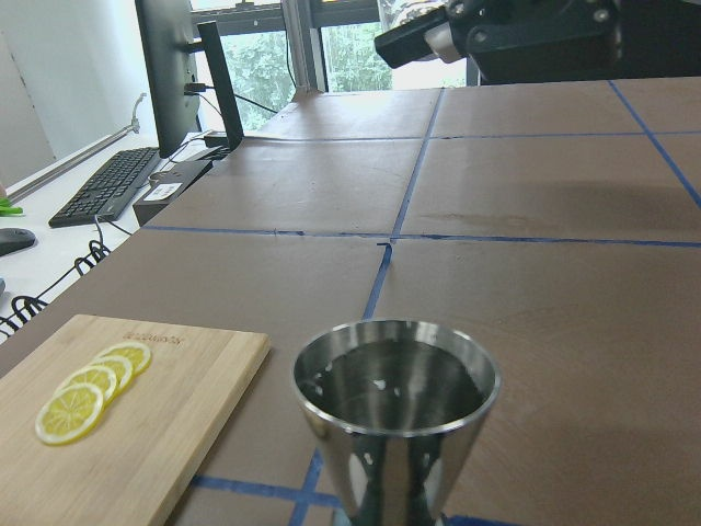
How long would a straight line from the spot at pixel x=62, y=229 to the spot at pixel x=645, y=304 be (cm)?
104.9
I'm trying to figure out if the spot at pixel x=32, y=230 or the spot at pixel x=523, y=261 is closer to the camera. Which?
spot at pixel x=523, y=261
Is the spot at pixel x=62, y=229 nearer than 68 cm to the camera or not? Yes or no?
no
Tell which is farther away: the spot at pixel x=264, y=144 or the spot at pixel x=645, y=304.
spot at pixel x=264, y=144
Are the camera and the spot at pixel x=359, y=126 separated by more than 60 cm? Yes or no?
yes
